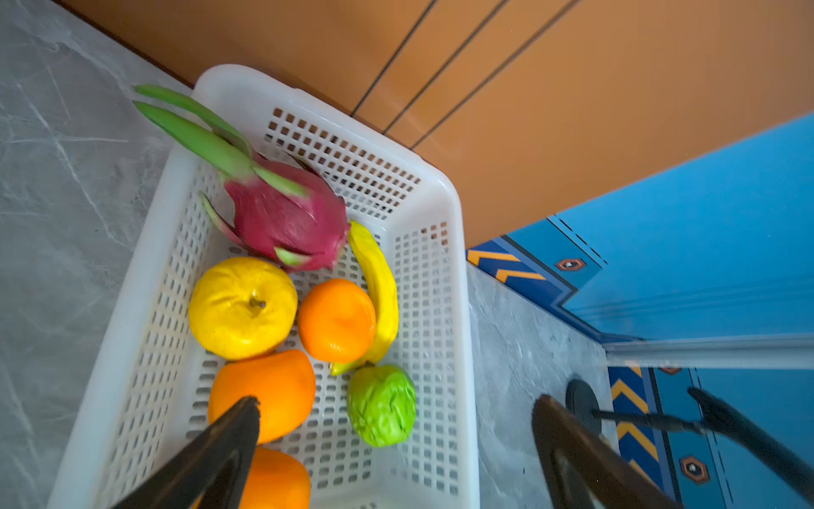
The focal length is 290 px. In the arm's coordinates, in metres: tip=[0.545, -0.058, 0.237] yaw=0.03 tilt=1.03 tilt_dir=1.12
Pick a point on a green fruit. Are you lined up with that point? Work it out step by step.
Green fruit: pixel (383, 389)
Where the gripper would land if it went straight down: (272, 392)
Gap right in the image ≈ 0.095 m
Gap up in the image ≈ -0.001 m
Image right, in the arm's axes = (cos(yaw), sin(yaw)) = (cos(0.03), sin(0.03)) = (1.000, 0.030)
Image up, in the arm's axes = (-sin(yaw), cos(yaw)) = (-0.030, 1.000)
Move = gap right * image right + gap up * image up = 0.095 * (1.000, 0.030) + (-0.001) * (-0.030, 1.000) = (0.095, 0.002) m
Goal = tip + move = (0.545, -0.058) + (0.095, 0.002) = (0.640, -0.056) m
Distance to move = sqrt(0.095^2 + 0.002^2) = 0.095 m
Lined up (within 0.02 m)? 0.095 >= 0.02, so no
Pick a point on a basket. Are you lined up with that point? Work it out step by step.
Basket: pixel (142, 410)
Where the gripper would land if it went straight down: (272, 392)
Gap right in the image ≈ -0.070 m
Gap up in the image ≈ -0.008 m
Image right, in the arm's axes = (cos(yaw), sin(yaw)) = (cos(0.03), sin(0.03)) = (1.000, 0.030)
Image up, in the arm's axes = (-sin(yaw), cos(yaw)) = (-0.030, 1.000)
Move = gap right * image right + gap up * image up = -0.070 * (1.000, 0.030) + (-0.008) * (-0.030, 1.000) = (-0.070, -0.010) m
Goal = tip + move = (0.545, -0.058) + (-0.070, -0.010) = (0.475, -0.068) m
Distance to move = sqrt((-0.070)^2 + (-0.010)^2) = 0.071 m
Lined up (within 0.02 m)? 0.071 >= 0.02, so no
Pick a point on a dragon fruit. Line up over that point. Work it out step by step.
Dragon fruit: pixel (292, 225)
Where the gripper would land if it went straight down: (272, 392)
Gap right in the image ≈ -0.009 m (measured parallel to the ground, though from here the point appears right of the landing spot)
Gap up in the image ≈ 0.115 m
Image right, in the arm's axes = (cos(yaw), sin(yaw)) = (cos(0.03), sin(0.03)) = (1.000, 0.030)
Image up, in the arm's axes = (-sin(yaw), cos(yaw)) = (-0.030, 1.000)
Move = gap right * image right + gap up * image up = -0.009 * (1.000, 0.030) + 0.115 * (-0.030, 1.000) = (-0.012, 0.115) m
Goal = tip + move = (0.545, -0.058) + (-0.012, 0.115) = (0.533, 0.057) m
Distance to move = sqrt((-0.012)^2 + 0.115^2) = 0.116 m
Lined up to begin with (within 0.02 m)? 0.116 >= 0.02, so no
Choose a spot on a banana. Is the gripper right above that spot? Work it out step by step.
Banana: pixel (374, 266)
Where the gripper would land if it went straight down: (272, 392)
Gap right in the image ≈ 0.099 m
Gap up in the image ≈ 0.118 m
Image right, in the arm's axes = (cos(yaw), sin(yaw)) = (cos(0.03), sin(0.03)) = (1.000, 0.030)
Image up, in the arm's axes = (-sin(yaw), cos(yaw)) = (-0.030, 1.000)
Move = gap right * image right + gap up * image up = 0.099 * (1.000, 0.030) + 0.118 * (-0.030, 1.000) = (0.095, 0.121) m
Goal = tip + move = (0.545, -0.058) + (0.095, 0.121) = (0.640, 0.063) m
Distance to move = sqrt(0.095^2 + 0.121^2) = 0.154 m
Lined up (within 0.02 m)? 0.154 >= 0.02, so no
